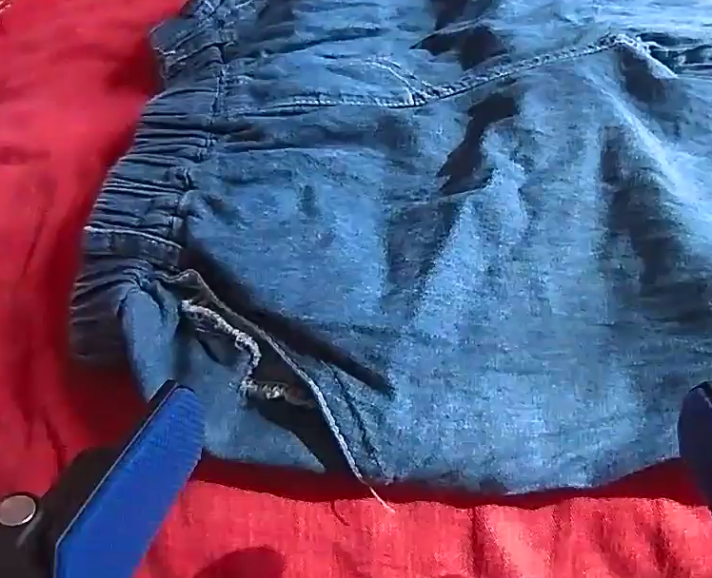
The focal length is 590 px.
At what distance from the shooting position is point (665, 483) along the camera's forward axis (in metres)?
0.171

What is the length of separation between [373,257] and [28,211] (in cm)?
15.9

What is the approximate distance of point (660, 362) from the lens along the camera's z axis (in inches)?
6.91

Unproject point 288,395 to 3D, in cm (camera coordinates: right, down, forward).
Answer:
(-2.0, 3.2, 17.2)

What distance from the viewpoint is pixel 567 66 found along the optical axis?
9.42 inches

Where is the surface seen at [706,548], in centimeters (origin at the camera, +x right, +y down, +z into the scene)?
(11.4, 9.2, 16.0)

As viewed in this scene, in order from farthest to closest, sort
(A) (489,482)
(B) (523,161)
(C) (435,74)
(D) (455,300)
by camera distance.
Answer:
1. (C) (435,74)
2. (B) (523,161)
3. (D) (455,300)
4. (A) (489,482)

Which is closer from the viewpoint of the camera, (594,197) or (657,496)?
(657,496)

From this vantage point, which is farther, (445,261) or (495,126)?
(495,126)

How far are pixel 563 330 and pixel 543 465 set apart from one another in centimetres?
4.7

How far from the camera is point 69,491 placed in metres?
0.078

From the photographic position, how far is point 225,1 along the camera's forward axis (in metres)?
0.286

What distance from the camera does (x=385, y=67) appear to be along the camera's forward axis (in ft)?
0.856

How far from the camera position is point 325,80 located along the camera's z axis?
0.812 ft

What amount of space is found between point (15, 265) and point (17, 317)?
1.00 inches

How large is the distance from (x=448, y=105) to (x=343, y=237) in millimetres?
88

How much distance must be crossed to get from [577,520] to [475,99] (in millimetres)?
175

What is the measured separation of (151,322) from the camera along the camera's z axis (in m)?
0.178

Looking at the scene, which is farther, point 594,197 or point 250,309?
point 594,197

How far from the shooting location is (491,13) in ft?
0.909

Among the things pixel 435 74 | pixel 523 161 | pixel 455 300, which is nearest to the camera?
pixel 455 300

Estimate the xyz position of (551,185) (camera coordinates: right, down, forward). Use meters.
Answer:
(0.073, -0.038, 0.209)

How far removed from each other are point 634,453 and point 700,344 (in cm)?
4.4
